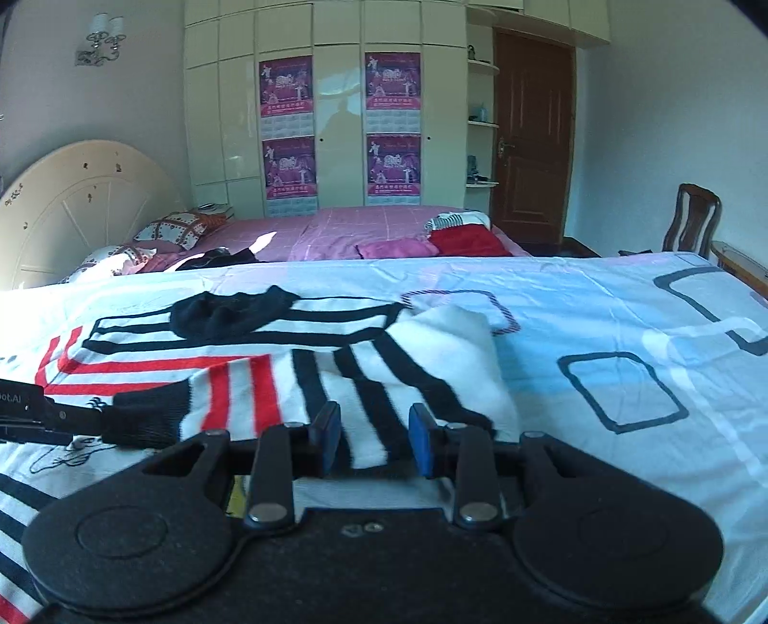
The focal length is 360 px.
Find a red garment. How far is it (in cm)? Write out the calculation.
Pixel: (470, 239)
Endpoints: (429, 240), (499, 240)
Size in pixels = 499 - 429 = 70 px
Physical size ≈ 26.9 cm
Depth = focal length * physical size / size in pixels = 360 * 26.9 / 70 = 138.3 cm
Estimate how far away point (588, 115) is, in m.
2.432
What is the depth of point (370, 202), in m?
2.544
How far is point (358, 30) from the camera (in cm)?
184.9
